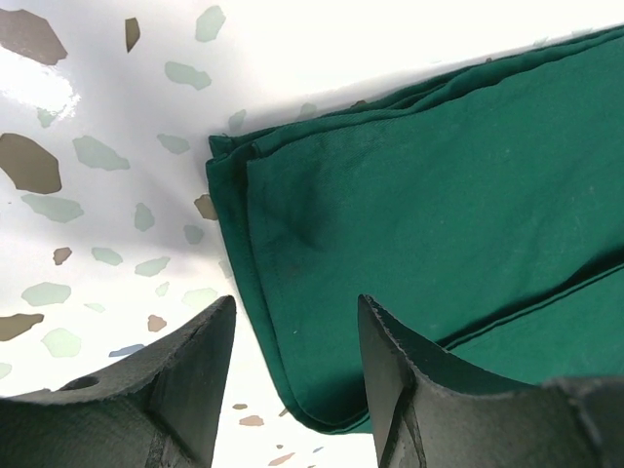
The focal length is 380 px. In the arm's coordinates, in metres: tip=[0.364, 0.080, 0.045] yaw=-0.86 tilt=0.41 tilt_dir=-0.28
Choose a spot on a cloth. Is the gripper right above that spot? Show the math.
Cloth: pixel (458, 199)
Spot straight below the gripper: (279, 262)
Error right in the picture: about 0.097 m
Error up in the picture: about 0.010 m
Picture right, in the arm's axes = (cos(yaw), sin(yaw)) = (cos(-0.86), sin(-0.86)) = (0.652, -0.758)
Picture up, in the arm's axes = (-sin(yaw), cos(yaw)) = (0.758, 0.652)
Move = error right * picture right + error up * picture up = 0.097 * (0.652, -0.758) + 0.010 * (0.758, 0.652) = (0.071, -0.067) m
New position = tip + move = (0.364, 0.080) + (0.071, -0.067) = (0.435, 0.013) m
Distance to move = sqrt(0.071^2 + (-0.067)^2) = 0.098 m
Lined up (within 0.02 m)? 0.098 >= 0.02, so no
